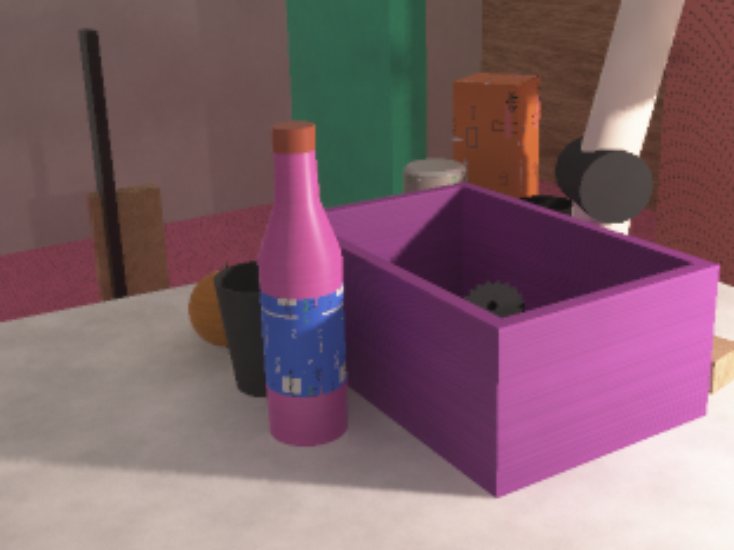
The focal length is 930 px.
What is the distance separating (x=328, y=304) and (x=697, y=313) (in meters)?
0.26

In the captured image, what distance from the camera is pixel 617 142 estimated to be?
85.5 centimetres

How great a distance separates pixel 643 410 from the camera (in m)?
0.67

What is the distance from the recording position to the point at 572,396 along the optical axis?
24.60 inches

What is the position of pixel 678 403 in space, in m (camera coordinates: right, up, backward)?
(0.227, -0.093, -0.688)

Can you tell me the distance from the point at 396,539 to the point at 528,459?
0.11 m

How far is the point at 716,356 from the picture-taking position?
73.9cm

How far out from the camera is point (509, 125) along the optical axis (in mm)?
980

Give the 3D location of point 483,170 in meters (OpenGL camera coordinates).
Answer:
(0.126, 0.115, -1.011)

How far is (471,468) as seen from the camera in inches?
24.90

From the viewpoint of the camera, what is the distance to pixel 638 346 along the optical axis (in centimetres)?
64.6

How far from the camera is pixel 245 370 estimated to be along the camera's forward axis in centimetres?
74.7

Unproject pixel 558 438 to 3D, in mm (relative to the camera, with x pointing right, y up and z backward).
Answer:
(127, -109, -629)

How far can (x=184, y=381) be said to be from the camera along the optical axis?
784 mm
